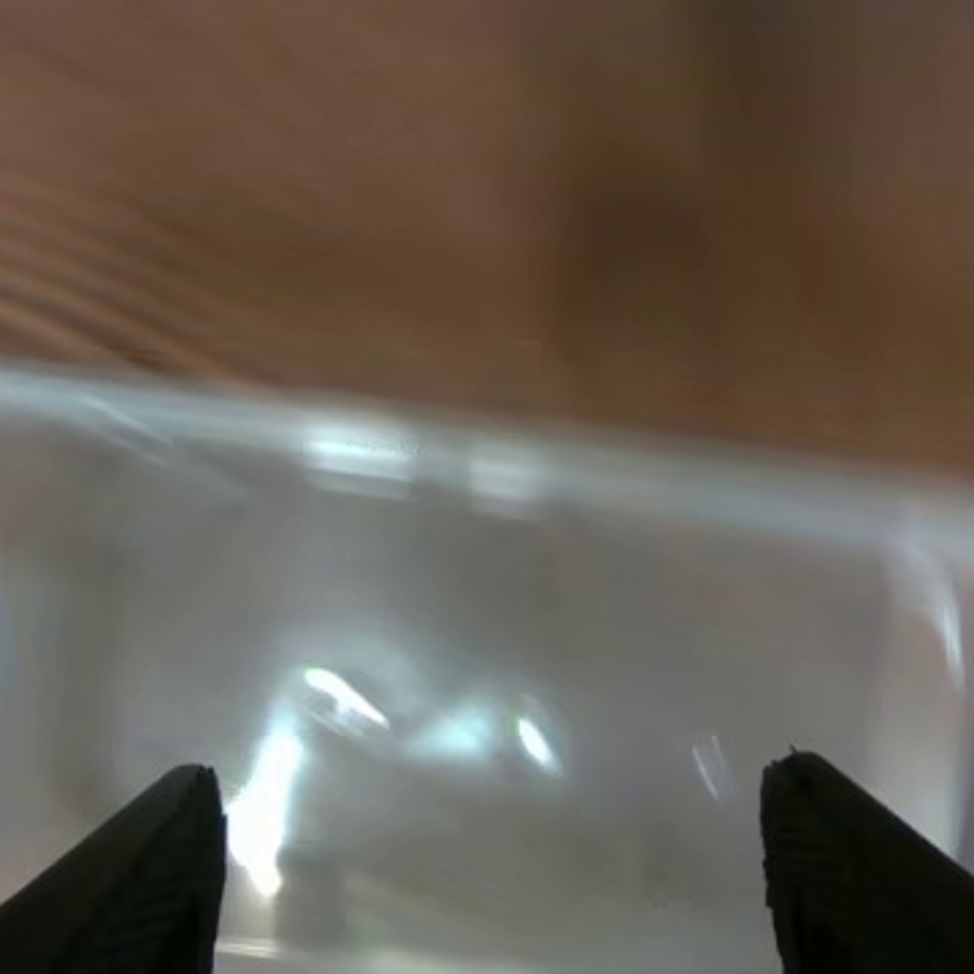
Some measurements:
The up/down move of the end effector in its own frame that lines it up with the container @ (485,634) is 3.9 inches down.
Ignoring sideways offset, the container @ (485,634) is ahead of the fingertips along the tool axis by 6.7 inches.
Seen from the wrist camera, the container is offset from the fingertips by 0.5 inches left.
